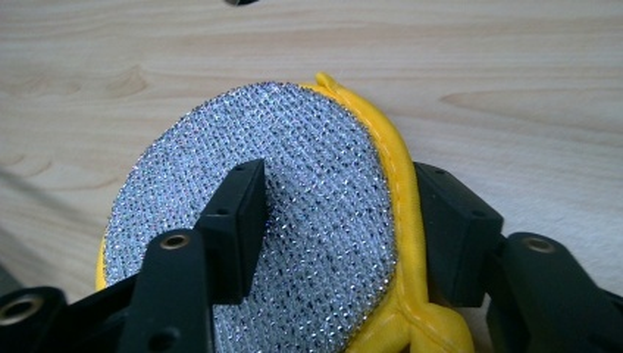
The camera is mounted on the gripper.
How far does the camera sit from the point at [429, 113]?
126 mm or so.
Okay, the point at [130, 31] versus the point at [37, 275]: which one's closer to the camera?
the point at [37, 275]
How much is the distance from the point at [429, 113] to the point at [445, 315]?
My estimate is 77 mm.
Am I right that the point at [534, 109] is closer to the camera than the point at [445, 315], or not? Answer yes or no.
No
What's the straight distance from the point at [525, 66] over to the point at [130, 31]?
approx 253 mm
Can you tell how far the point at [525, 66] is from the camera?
Maybe 120 mm.
